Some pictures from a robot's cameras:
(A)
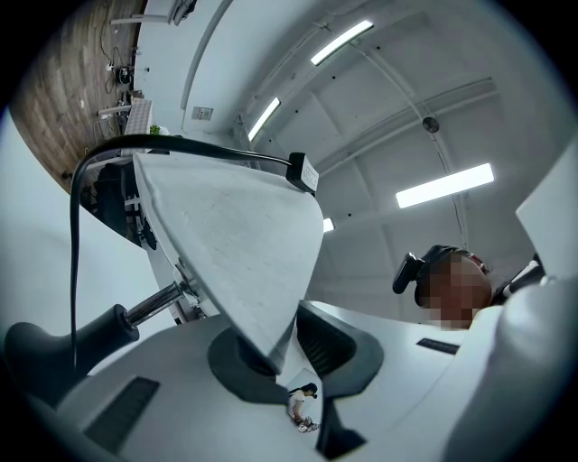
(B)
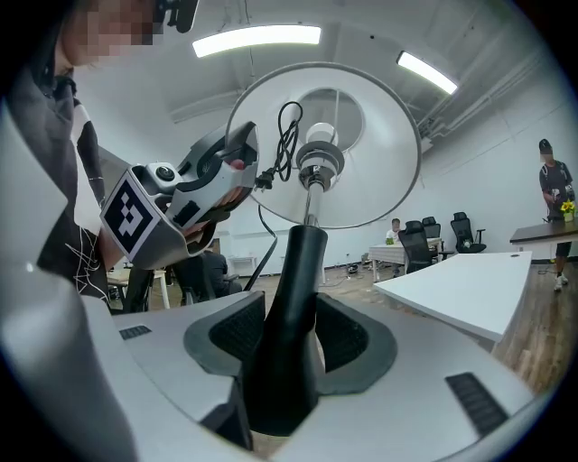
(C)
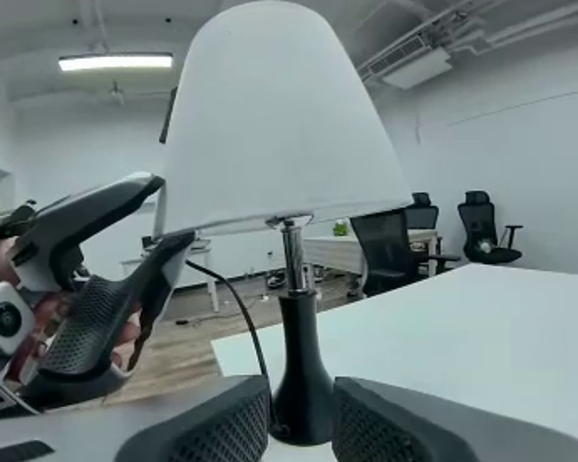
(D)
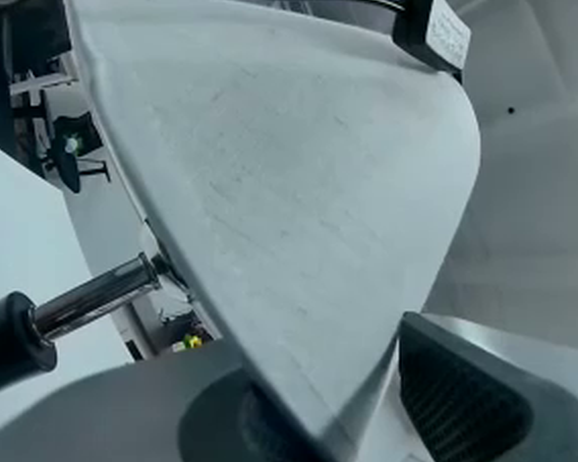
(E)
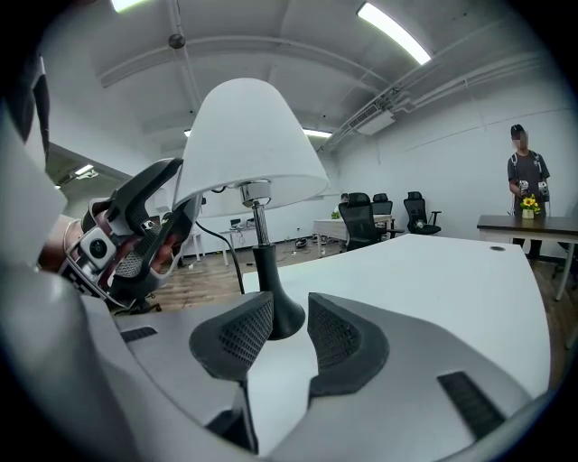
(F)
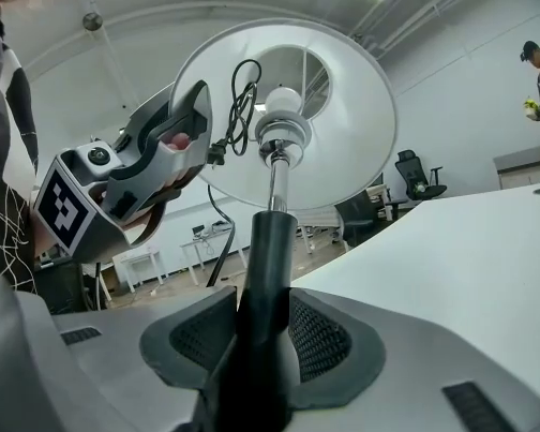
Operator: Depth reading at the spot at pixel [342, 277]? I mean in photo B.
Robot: Its depth is about 3.28 meters.
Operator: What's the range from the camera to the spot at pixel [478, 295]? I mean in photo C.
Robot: That's 0.51 meters.
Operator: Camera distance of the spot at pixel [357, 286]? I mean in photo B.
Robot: It's roughly 2.51 meters from the lens.
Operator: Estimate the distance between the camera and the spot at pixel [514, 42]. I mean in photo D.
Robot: It's about 1.67 meters away.
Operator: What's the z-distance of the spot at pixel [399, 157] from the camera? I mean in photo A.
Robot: Looks like 1.68 meters.
